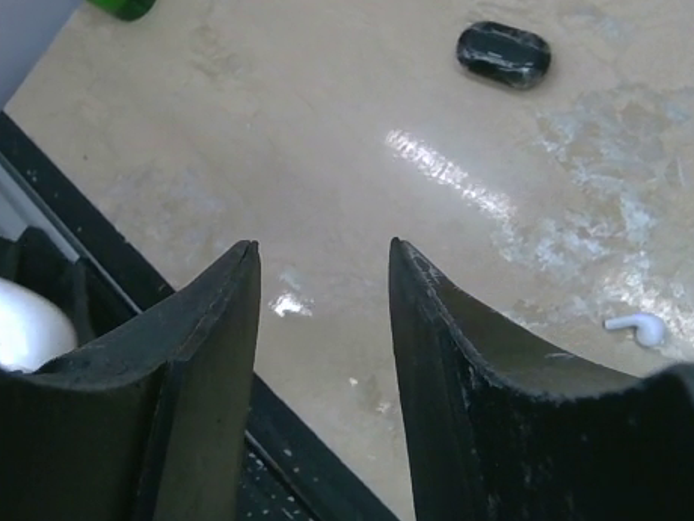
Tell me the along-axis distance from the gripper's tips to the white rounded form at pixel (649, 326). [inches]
2.9 in
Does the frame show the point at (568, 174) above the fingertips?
yes
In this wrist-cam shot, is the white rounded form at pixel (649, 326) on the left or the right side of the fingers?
right
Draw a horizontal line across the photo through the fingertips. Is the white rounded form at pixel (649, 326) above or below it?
below
